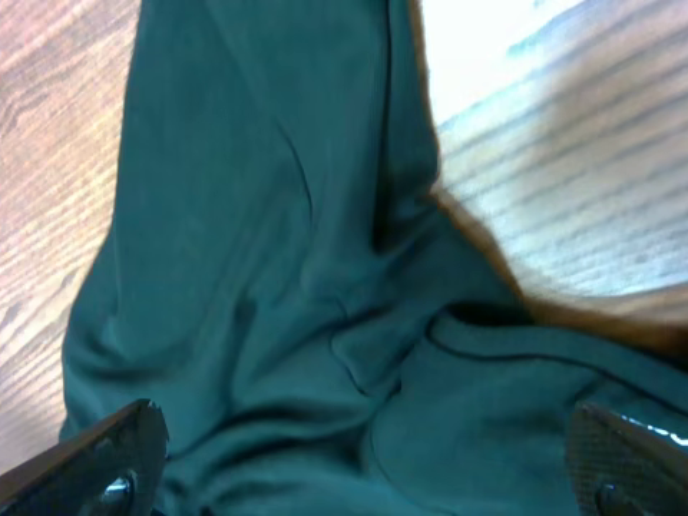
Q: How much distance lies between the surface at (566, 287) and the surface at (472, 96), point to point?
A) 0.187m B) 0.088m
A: B
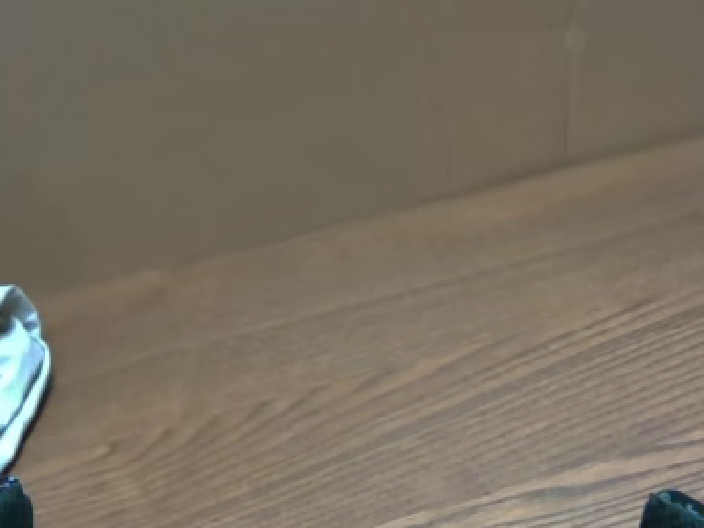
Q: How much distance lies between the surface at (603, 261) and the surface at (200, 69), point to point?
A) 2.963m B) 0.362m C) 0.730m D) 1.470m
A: B
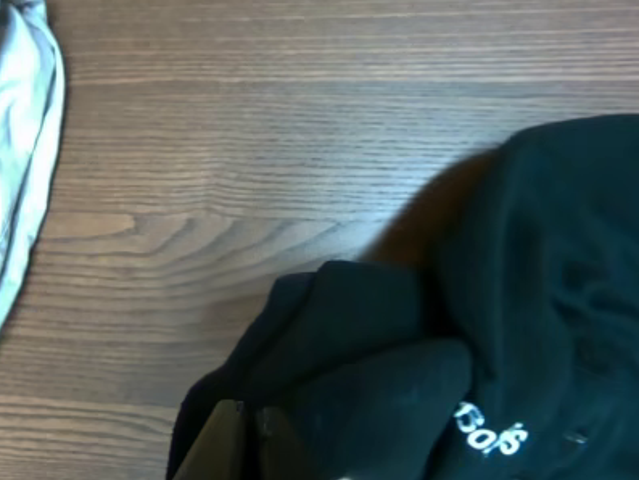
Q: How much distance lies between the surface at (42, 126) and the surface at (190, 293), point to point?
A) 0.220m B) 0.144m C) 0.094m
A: B
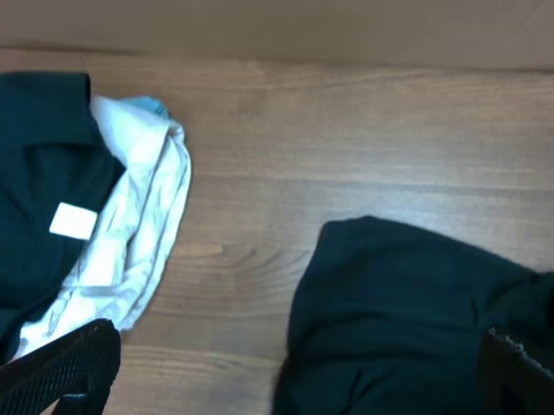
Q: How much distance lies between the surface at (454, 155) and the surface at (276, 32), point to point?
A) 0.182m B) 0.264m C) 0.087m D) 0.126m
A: B
